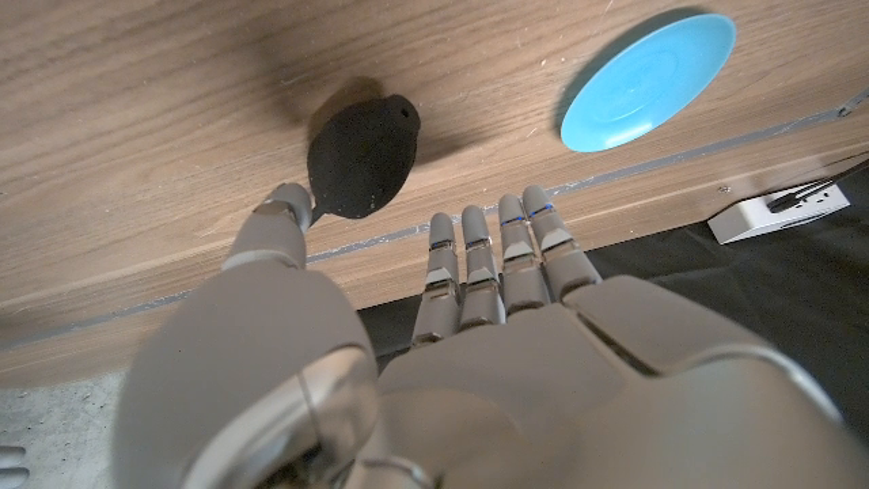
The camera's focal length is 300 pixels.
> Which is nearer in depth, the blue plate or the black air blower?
black air blower
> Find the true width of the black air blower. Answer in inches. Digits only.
2.3
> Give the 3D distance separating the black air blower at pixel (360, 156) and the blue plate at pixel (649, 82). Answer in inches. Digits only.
7.6
